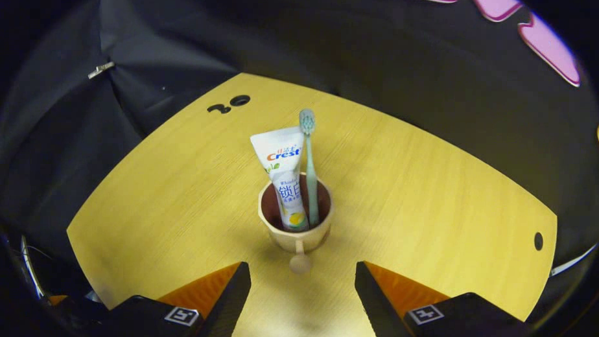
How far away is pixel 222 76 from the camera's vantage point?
63.2 centimetres

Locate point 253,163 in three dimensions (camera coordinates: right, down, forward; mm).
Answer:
(-98, -12, 435)

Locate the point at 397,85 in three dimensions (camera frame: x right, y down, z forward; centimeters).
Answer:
(21.0, -20.4, 38.2)

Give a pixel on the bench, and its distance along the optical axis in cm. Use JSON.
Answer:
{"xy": [435, 196], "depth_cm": 35.6}

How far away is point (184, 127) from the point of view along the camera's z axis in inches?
21.14

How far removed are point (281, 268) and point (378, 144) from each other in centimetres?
35.4

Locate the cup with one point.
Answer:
(298, 240)

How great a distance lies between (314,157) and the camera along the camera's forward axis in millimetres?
435

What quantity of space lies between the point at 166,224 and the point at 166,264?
95 mm

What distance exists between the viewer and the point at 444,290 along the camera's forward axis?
23.8cm

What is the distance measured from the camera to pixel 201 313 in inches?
2.77

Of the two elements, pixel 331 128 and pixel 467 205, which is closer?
pixel 467 205

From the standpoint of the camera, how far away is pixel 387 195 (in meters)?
0.368

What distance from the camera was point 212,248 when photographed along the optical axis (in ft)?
1.062

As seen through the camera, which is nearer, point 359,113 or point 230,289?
point 230,289

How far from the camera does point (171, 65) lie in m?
0.549

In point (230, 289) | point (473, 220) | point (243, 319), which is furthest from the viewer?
point (473, 220)

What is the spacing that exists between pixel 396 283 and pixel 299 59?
526 mm

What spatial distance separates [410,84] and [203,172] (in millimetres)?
493

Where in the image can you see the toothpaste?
[281,169]
